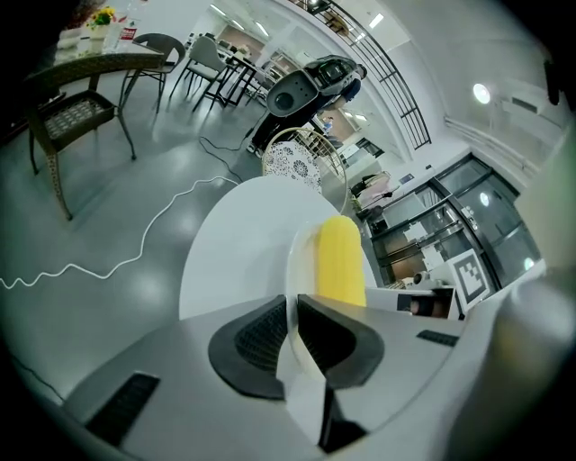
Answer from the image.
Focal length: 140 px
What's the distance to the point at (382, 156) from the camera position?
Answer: About 4494 mm.
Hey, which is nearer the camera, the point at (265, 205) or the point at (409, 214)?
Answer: The point at (265, 205).
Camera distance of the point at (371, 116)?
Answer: About 3370 mm.
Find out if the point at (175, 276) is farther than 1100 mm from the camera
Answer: No.
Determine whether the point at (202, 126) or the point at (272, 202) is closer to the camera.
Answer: The point at (272, 202).
